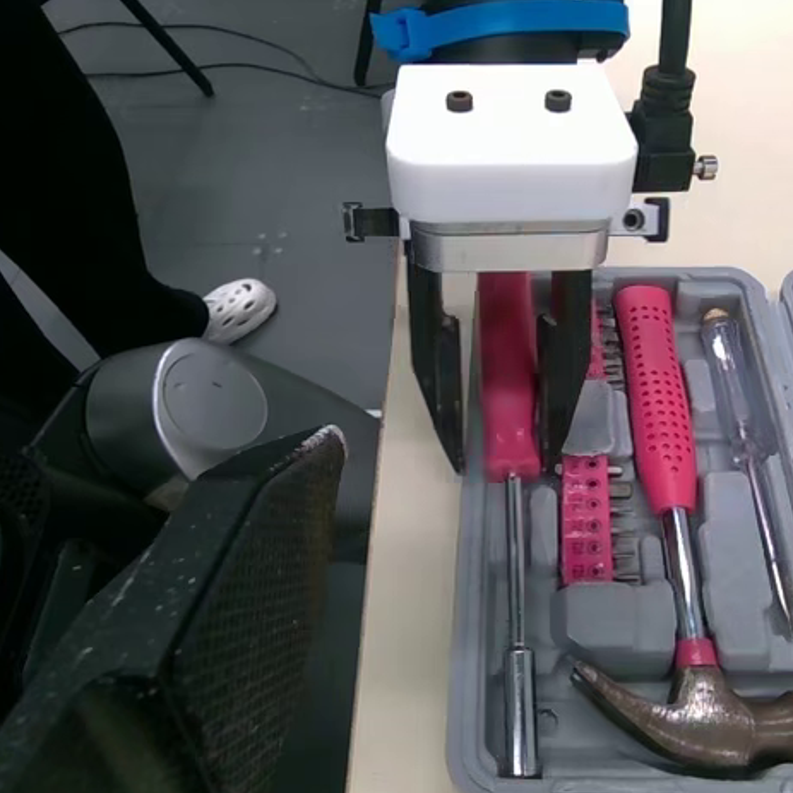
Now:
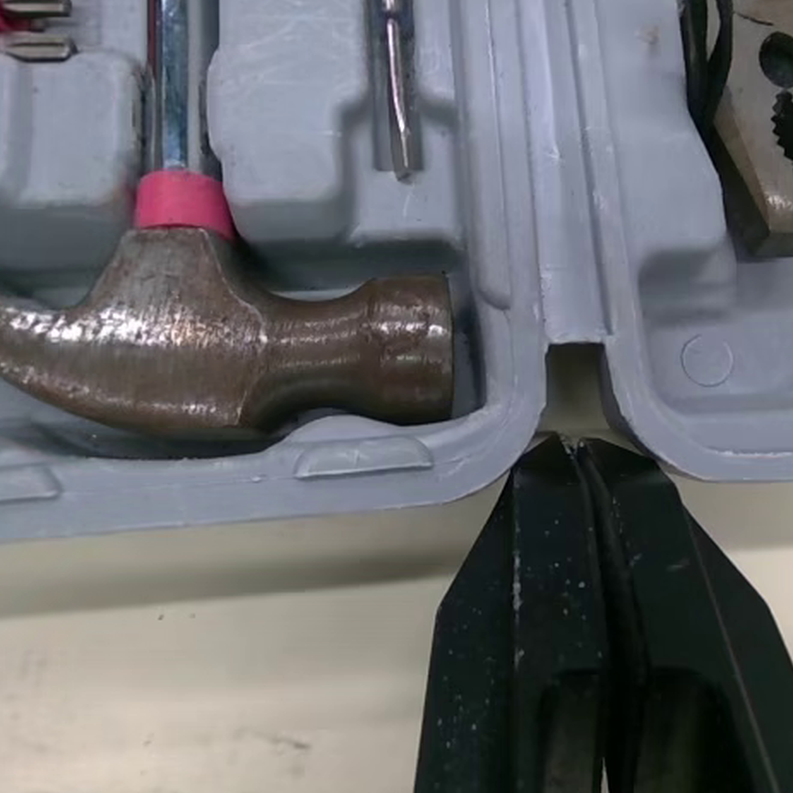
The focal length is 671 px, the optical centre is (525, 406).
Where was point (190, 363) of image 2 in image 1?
[725, 734]
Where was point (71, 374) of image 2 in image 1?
[677, 735]
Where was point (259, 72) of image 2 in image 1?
[729, 593]
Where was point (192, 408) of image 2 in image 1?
[727, 755]
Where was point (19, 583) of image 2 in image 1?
out of view
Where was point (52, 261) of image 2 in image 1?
[638, 674]
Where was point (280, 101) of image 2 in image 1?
[739, 607]
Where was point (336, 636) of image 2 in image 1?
out of view
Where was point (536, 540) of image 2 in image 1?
out of view
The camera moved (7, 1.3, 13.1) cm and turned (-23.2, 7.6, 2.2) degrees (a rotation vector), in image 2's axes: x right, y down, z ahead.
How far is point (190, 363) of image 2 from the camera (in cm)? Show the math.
Match in image 1: (725, 734)
Lens distortion: small
Without the rotation = (725, 734) rotated by (23.2, -7.6, -2.2) degrees = (622, 429)
Disparity in x = 622 - 190 = 432 px
Pixels from centre = 622 - 525 = 97 px
Depth = (focal length × move right - pixels from centre × move ahead) / disparity = (671 × 7 - 97 × 13.1) / 432 = (4697 - 1270.7) / 432 = 3426.3 / 432 = 7.9 cm
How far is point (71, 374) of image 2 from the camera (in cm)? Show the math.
Match in image 1: (677, 735)
Lens distortion: small
Without the rotation = (677, 735) rotated by (23.2, -7.6, -2.2) degrees = (580, 433)
Disparity in x = 580 - 71 = 509 px
Pixels from centre = 580 - 525 = 55 px
Depth = (focal length × move right - pixels from centre × move ahead) / disparity = (671 × 7 - 55 × 13.1) / 509 = (4697 - 720.5) / 509 = 3976.5 / 509 = 7.8 cm
